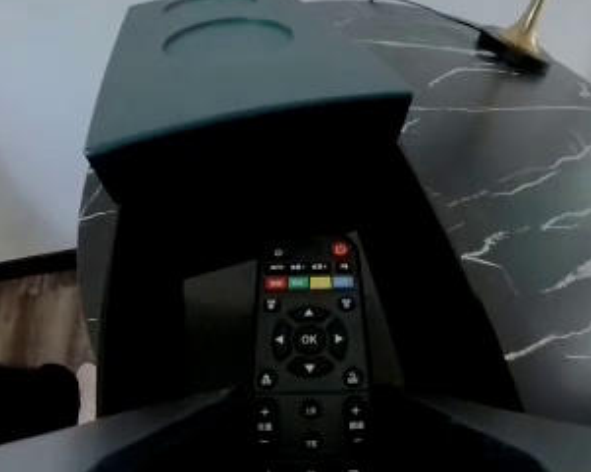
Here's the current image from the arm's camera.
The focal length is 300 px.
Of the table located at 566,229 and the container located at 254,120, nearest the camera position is the container.
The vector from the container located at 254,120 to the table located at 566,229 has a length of 233 mm.
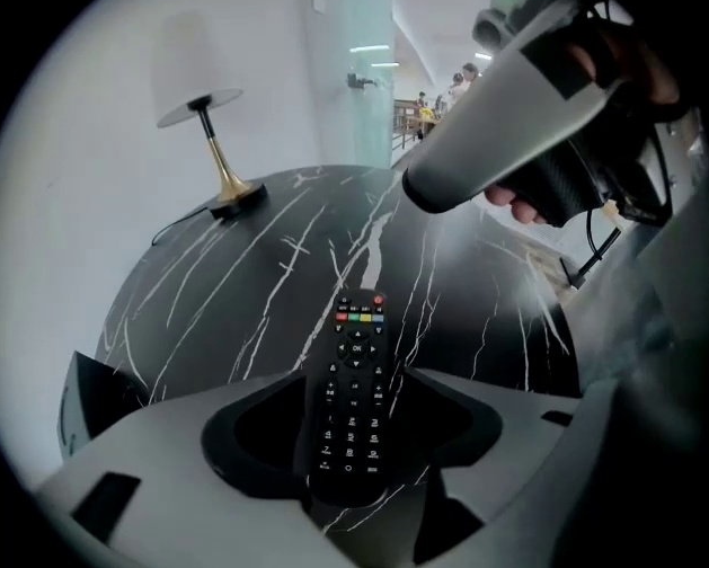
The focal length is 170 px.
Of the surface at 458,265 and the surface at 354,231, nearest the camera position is the surface at 458,265.
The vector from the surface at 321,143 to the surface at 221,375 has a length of 965 mm.
